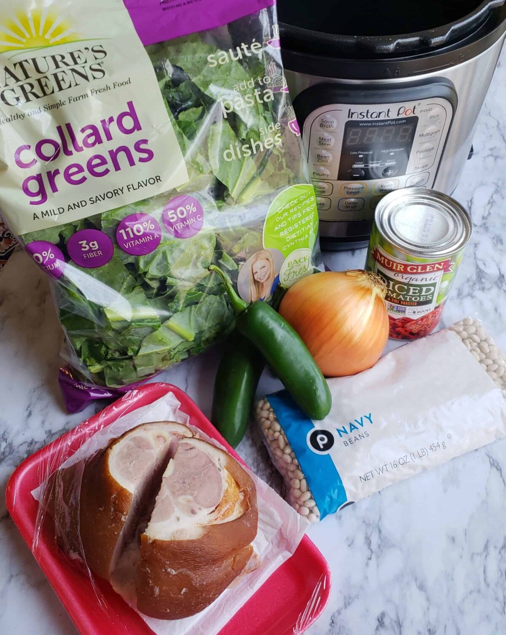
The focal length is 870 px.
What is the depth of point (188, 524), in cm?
58.0
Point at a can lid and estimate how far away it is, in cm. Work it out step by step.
Location: (423, 223)
Edges: (376, 211), (472, 233)
Size in the image = √((472 - 376)² + (233 - 211)²) = 98 px
Actual size ≈ 7.6 cm
Depth = focal length × actual size / size in the image = 870 × 7.6 / 98 = 67.5 cm
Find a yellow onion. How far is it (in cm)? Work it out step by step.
Location: (340, 318)
Edges: (308, 276), (373, 364)
Size in the image = √((373 - 308)² + (364 - 276)²) = 109 px
Actual size ≈ 8.6 cm
Depth = focal length × actual size / size in the image = 870 × 8.6 / 109 = 68.6 cm
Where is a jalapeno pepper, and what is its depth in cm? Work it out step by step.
Location: (281, 352)
Edges: (213, 265), (329, 412)
Size in the image = √((329 - 213)² + (412 - 265)²) = 187 px
Actual size ≈ 14.1 cm
Depth = focal length × actual size / size in the image = 870 × 14.1 / 187 = 65.6 cm
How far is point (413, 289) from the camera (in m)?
0.680
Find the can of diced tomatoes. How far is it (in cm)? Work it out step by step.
Location: (417, 256)
Edges: (409, 338), (423, 188)
Size in the image = √((423 - 409)² + (338 - 188)²) = 151 px
Actual size ≈ 11.8 cm
Depth = focal length × actual size / size in the image = 870 × 11.8 / 151 = 68.0 cm
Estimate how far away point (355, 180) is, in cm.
70.4
